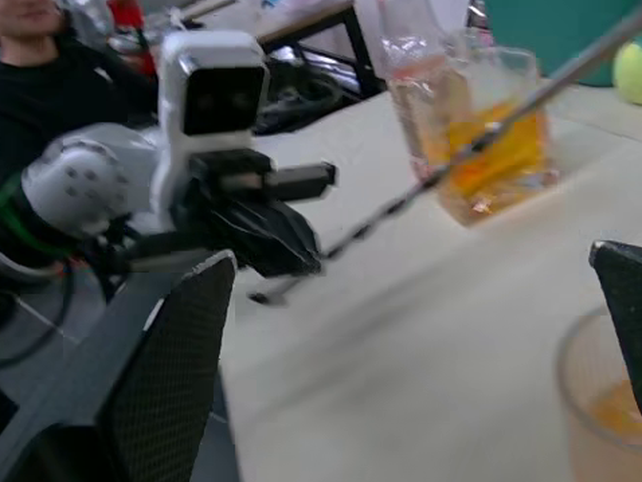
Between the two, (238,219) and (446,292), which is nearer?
(238,219)

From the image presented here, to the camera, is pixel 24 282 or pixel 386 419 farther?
pixel 24 282

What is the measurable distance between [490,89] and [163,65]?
0.233 meters

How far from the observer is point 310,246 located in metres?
0.234

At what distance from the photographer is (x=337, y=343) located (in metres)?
0.351

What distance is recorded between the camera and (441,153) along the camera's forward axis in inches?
15.40

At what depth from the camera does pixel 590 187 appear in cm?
39.6

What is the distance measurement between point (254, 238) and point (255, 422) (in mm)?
134

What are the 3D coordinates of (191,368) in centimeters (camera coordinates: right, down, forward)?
(-1.9, 1.8, 7.9)

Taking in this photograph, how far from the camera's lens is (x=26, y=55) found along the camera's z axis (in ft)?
3.948

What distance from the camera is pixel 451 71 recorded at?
0.378 meters

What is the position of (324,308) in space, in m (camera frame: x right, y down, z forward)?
(0.003, 0.048, 0.386)

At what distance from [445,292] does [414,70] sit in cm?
19.0

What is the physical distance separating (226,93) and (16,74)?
3.877ft

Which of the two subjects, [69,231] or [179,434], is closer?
[179,434]

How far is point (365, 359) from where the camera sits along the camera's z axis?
0.331 metres

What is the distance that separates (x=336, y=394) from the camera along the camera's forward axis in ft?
1.035

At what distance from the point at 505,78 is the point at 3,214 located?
0.344 metres

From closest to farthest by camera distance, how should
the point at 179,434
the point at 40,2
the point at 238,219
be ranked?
the point at 179,434 < the point at 238,219 < the point at 40,2

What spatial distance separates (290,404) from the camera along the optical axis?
0.321 m

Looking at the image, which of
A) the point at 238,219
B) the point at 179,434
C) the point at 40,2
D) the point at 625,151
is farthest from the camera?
the point at 40,2

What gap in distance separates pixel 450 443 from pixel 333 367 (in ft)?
0.310

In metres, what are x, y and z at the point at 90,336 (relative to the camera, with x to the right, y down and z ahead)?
(-0.028, 0.011, 0.067)
